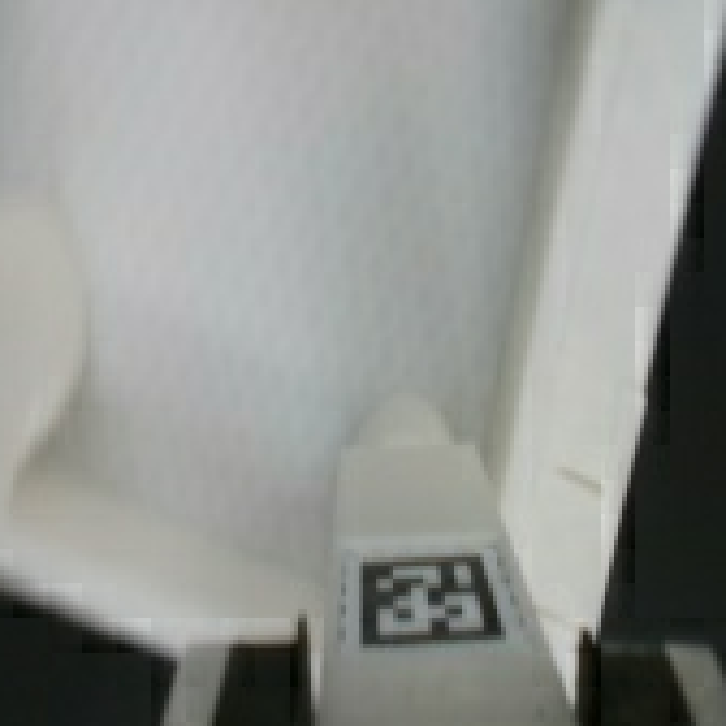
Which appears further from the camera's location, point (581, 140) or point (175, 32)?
point (175, 32)

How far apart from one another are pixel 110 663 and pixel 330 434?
0.073 m

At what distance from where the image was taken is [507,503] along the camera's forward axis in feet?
0.530

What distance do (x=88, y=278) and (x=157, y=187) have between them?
0.074ft

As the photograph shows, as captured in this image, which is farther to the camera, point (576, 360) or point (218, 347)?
point (218, 347)

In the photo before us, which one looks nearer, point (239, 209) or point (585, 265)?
point (585, 265)

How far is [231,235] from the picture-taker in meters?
0.180

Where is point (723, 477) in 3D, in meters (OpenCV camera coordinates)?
(0.101, 0.018, 0.188)

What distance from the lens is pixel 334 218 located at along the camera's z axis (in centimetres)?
17.8

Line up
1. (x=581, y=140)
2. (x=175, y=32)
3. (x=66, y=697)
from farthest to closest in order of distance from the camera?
(x=66, y=697) → (x=175, y=32) → (x=581, y=140)

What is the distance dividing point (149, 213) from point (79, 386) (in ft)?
0.106

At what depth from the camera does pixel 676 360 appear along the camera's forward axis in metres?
0.184

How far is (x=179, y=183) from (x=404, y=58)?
0.199ft

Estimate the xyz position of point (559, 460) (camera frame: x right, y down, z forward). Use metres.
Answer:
(0.046, 0.013, 0.158)

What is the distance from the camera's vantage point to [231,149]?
6.96 inches

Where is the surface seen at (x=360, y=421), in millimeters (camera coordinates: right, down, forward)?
(-1, 9, 185)

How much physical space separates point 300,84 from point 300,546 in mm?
70

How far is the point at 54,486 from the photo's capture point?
0.593ft

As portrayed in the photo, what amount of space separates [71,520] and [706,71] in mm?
161

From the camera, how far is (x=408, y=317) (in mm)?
181

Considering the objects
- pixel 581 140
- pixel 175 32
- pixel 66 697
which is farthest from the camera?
pixel 66 697

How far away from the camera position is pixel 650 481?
18.8 cm

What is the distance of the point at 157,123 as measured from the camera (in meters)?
0.176
